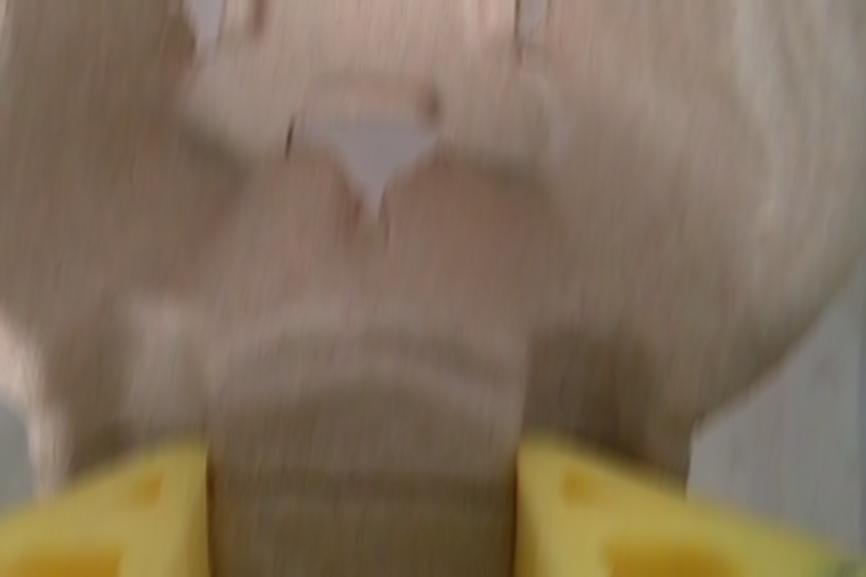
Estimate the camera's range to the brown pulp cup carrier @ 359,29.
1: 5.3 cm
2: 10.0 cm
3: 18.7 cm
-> 2
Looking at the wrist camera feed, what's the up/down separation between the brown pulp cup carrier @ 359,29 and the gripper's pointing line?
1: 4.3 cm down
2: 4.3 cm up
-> 2
